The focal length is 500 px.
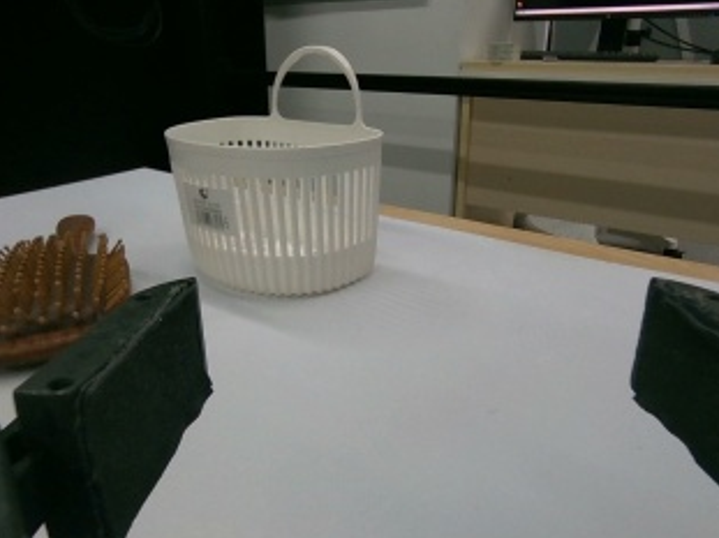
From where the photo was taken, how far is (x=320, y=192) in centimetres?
31.3

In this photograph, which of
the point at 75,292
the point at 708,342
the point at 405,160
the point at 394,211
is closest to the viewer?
the point at 708,342

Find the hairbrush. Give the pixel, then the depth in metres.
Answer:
[40, 296], 0.276 metres

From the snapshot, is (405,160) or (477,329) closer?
(477,329)

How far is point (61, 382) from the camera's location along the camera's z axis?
0.063m

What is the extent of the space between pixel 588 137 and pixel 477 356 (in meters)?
1.229

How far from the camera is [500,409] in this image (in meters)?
0.230

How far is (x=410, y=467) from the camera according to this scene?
0.199 metres

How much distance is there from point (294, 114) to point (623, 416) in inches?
67.00

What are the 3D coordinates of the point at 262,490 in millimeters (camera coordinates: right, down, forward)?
(-36, 83, 189)

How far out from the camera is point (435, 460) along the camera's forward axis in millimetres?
202

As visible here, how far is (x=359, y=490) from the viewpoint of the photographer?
0.188 m

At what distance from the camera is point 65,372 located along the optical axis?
0.065m

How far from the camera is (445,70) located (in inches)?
56.25

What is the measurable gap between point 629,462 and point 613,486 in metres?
0.016

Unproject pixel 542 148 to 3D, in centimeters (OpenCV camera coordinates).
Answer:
(50.7, -33.4, 137.7)

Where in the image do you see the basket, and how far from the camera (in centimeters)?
(278, 206), 31.1 centimeters

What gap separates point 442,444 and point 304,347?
0.101m

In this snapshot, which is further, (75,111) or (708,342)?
(75,111)
